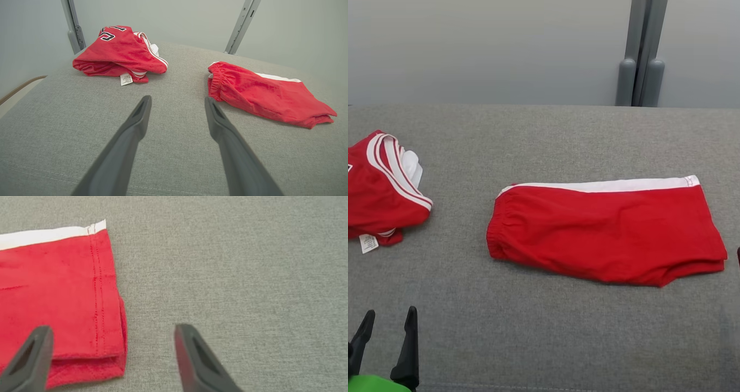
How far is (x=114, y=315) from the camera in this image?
21.4 cm

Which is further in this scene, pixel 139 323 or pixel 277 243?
pixel 277 243

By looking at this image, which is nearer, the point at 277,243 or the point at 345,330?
the point at 345,330

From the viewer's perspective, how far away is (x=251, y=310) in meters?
0.253

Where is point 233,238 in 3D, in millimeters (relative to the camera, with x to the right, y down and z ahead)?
(53, -51, 309)

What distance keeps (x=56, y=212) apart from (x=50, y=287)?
0.449ft

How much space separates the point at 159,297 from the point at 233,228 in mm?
114

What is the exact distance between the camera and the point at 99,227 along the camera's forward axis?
0.918ft

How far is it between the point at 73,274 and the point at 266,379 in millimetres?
160

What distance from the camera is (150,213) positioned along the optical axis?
1.086ft

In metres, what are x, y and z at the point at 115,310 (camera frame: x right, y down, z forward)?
(-0.042, 0.012, 0.217)

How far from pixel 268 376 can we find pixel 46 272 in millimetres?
180

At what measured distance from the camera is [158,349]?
0.731ft

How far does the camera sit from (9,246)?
0.262m

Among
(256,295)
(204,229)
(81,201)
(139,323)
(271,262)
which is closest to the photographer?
(139,323)

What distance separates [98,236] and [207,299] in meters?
0.110

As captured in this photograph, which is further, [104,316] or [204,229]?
[204,229]

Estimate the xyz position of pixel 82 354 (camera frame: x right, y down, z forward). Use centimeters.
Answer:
(-5.7, 3.9, 18.8)

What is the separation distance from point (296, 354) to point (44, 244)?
0.218m

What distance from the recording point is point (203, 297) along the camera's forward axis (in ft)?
0.846

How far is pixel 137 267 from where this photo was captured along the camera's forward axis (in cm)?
27.4

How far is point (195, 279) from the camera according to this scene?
0.269 meters

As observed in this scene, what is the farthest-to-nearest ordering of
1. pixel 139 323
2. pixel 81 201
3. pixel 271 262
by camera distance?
pixel 81 201
pixel 271 262
pixel 139 323
